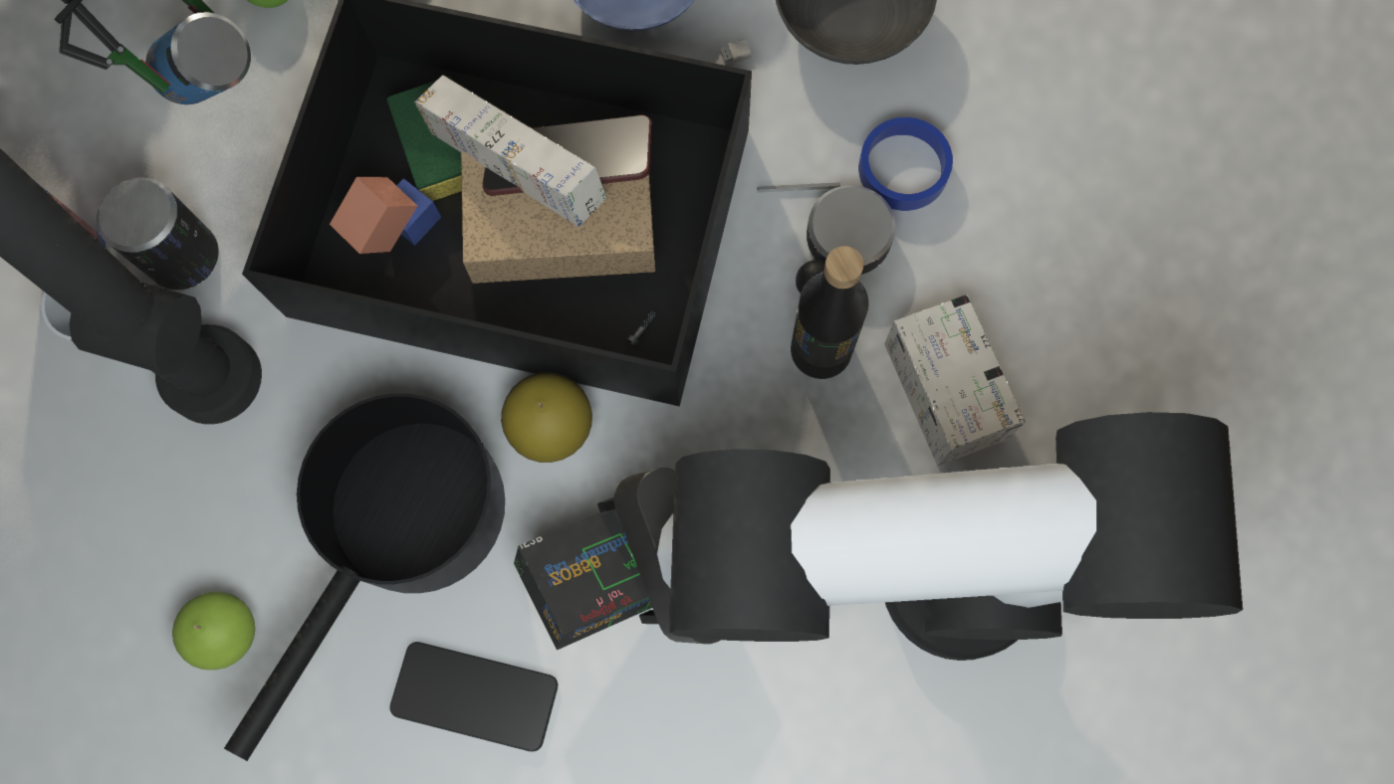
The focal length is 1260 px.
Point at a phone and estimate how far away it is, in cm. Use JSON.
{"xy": [474, 696], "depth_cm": 113.7}
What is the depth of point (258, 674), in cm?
115.3
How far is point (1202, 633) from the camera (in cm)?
115.0
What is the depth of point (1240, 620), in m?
1.153
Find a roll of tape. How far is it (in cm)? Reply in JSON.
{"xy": [921, 133], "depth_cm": 127.3}
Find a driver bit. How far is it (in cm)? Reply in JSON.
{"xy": [798, 187], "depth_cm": 126.6}
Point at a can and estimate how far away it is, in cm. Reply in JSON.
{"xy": [851, 225], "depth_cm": 122.3}
